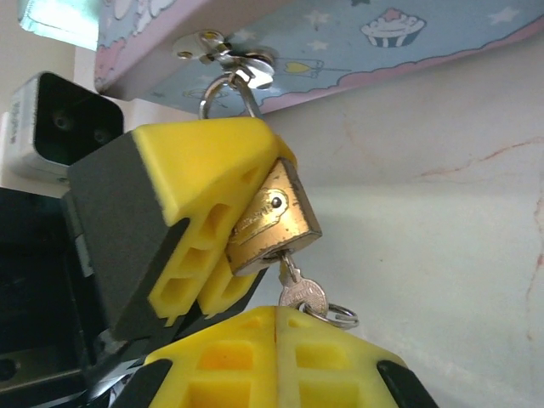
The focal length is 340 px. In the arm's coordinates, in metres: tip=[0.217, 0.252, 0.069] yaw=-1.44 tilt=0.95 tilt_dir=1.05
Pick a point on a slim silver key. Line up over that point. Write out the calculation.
Slim silver key: pixel (299, 291)
Spot straight below the gripper: (385, 293)
Error right in the image ≈ 0.002 m
Error up in the image ≈ 0.008 m
Image right, in the arm's axes = (cos(yaw), sin(yaw)) = (cos(-1.44), sin(-1.44)) = (0.130, -0.991)
Image up, in the arm's axes = (-sin(yaw), cos(yaw)) = (0.991, 0.130)
Move = error right × image right + error up × image up = 0.002 × (0.130, -0.991) + 0.008 × (0.991, 0.130) = (0.008, -0.001) m
New position = tip + move = (0.217, 0.252) + (0.008, -0.001) = (0.225, 0.251) m
Distance to move = √(0.008² + (-0.001)²) = 0.008 m
Lined up to begin with (within 0.02 m)? 0.008 < 0.02, so yes
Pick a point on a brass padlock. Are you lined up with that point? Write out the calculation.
Brass padlock: pixel (278, 223)
Spot straight below the gripper: (385, 293)
Error right in the image ≈ 0.003 m
Error up in the image ≈ 0.028 m
Image right, in the arm's axes = (cos(yaw), sin(yaw)) = (cos(-1.44), sin(-1.44)) = (0.130, -0.991)
Image up, in the arm's axes = (-sin(yaw), cos(yaw)) = (0.991, 0.130)
Move = error right × image right + error up × image up = 0.003 × (0.130, -0.991) + 0.028 × (0.991, 0.130) = (0.028, 0.001) m
New position = tip + move = (0.217, 0.252) + (0.028, 0.001) = (0.245, 0.253) m
Distance to move = √(0.028² + 0.001²) = 0.028 m
Lined up (within 0.02 m)? 0.028 ≥ 0.02, so no
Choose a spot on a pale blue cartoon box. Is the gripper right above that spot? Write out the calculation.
Pale blue cartoon box: pixel (337, 46)
Spot straight below the gripper: (385, 293)
Error right in the image ≈ 0.005 m (as if seen from straight overhead; perspective puts the point's pixel left of the landing spot)
Error up in the image ≈ 0.085 m
Image right, in the arm's axes = (cos(yaw), sin(yaw)) = (cos(-1.44), sin(-1.44)) = (0.130, -0.991)
Image up, in the arm's axes = (-sin(yaw), cos(yaw)) = (0.991, 0.130)
Move = error right × image right + error up × image up = 0.005 × (0.130, -0.991) + 0.085 × (0.991, 0.130) = (0.085, 0.006) m
New position = tip + move = (0.217, 0.252) + (0.085, 0.006) = (0.302, 0.258) m
Distance to move = √(0.085² + 0.006²) = 0.085 m
Lined up (within 0.02 m)? 0.085 ≥ 0.02, so no
